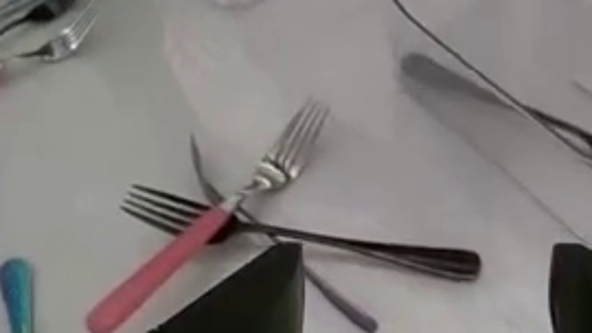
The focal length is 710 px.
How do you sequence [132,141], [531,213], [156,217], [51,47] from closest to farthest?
[531,213], [156,217], [132,141], [51,47]

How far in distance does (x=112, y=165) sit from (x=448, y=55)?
24.5 cm

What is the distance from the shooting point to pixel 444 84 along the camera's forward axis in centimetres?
48.1

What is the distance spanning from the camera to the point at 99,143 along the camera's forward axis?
1.677ft

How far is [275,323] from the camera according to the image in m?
0.084

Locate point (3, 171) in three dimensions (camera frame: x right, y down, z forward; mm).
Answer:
(-202, 4, 514)

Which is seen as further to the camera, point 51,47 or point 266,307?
point 51,47

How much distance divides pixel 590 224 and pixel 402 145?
12.7 cm

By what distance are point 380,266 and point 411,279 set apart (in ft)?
0.065

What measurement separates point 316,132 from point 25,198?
20.1 centimetres

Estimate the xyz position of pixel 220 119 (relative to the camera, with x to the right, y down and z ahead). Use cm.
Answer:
(-5.1, -3.3, 50.3)

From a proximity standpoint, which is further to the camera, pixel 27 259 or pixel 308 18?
pixel 308 18

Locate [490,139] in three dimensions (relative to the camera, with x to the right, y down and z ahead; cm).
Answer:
(12.5, -1.8, 44.6)

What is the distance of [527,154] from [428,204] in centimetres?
7.1

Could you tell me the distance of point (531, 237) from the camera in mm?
400

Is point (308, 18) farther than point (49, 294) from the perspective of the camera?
Yes

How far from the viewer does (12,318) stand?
43.7 cm

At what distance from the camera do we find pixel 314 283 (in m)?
0.413

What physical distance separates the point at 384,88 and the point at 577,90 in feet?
0.425

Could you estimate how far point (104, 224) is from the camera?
46.9cm

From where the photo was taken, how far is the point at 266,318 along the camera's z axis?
0.266 feet

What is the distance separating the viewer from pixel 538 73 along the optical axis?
18.48 inches

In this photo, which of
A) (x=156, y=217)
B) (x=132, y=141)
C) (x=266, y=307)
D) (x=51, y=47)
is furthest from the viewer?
(x=51, y=47)
